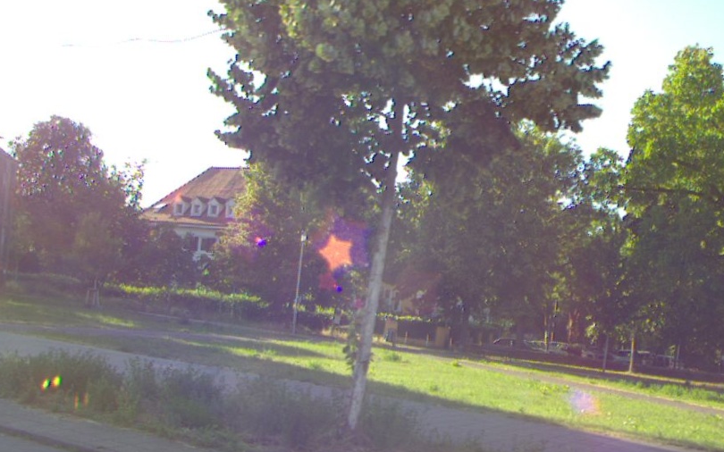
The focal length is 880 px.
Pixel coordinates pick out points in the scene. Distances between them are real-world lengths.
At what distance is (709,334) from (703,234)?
23.3 meters

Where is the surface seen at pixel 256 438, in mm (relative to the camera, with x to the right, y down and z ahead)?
(-1061, 2039, 8736)

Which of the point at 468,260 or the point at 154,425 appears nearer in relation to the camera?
the point at 154,425

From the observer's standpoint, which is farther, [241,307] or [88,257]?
[241,307]

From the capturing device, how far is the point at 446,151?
9036 mm

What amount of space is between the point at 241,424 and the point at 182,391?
5.70ft

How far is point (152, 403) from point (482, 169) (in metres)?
5.23

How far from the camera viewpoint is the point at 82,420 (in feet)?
31.3

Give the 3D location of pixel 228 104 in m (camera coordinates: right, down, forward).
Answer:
(-1.33, -1.15, 9.21)

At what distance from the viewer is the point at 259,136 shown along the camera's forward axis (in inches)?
352

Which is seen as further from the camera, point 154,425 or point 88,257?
point 88,257

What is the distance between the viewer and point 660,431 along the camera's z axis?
13871mm

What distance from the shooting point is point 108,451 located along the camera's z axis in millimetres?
7979

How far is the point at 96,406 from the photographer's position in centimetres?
987

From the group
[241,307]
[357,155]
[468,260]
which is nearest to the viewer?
[357,155]

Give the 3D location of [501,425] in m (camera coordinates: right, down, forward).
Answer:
(2.03, 2.79, 12.52)

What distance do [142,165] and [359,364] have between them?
212ft

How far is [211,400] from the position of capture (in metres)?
11.6

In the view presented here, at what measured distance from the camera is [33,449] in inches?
319

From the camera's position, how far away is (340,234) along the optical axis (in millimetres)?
49970

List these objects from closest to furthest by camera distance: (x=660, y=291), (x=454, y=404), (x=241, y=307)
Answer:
1. (x=454, y=404)
2. (x=660, y=291)
3. (x=241, y=307)

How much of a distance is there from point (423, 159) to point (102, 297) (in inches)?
2334

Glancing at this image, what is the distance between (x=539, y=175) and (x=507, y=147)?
121 feet
